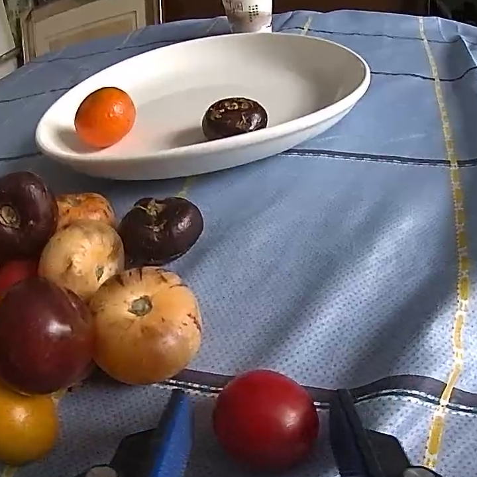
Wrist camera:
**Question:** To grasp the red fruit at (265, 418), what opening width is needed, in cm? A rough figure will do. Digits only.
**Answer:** 3

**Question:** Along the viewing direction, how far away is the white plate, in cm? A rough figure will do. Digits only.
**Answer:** 31

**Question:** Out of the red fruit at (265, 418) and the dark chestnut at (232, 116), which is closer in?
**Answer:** red fruit

